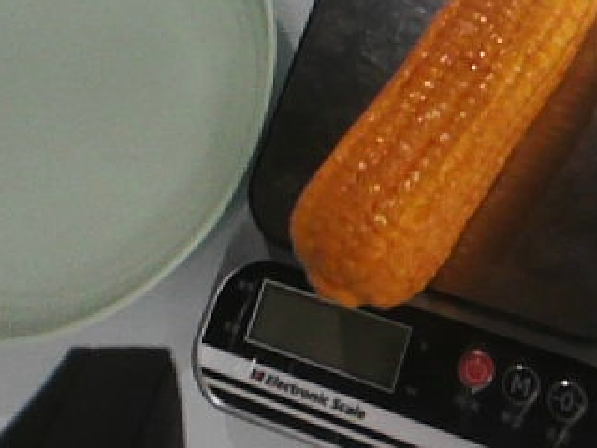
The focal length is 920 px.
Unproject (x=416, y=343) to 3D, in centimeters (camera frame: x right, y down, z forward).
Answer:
(3.8, 3.9, 29.9)

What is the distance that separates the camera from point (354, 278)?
0.848 feet

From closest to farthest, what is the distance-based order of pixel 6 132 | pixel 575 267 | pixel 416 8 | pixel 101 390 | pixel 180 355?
pixel 101 390 < pixel 575 267 < pixel 416 8 < pixel 180 355 < pixel 6 132

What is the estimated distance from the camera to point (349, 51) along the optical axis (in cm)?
31.1

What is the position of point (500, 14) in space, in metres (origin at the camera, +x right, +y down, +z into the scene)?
(0.058, -0.061, 0.260)

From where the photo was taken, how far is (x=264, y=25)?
33.7cm

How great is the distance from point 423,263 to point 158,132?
145 mm

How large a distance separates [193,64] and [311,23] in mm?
66

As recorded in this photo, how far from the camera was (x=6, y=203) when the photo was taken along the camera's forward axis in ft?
1.242

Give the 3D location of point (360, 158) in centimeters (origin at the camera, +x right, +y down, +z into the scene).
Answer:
(1.8, -1.9, 26.3)

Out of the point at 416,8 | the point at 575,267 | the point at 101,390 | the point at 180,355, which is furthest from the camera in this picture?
the point at 180,355

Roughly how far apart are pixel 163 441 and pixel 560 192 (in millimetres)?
200

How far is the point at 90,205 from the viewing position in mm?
367

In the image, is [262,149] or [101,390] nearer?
[101,390]

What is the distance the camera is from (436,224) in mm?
257

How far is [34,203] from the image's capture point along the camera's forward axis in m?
0.375

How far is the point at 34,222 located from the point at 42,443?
0.287 metres

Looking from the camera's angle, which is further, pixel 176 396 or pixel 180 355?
pixel 180 355

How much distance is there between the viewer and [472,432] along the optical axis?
28.8 cm

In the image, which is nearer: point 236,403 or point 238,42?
point 236,403

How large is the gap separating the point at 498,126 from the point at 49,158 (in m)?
0.196

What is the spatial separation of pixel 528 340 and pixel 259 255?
9.6cm

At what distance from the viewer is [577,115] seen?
28.2 cm
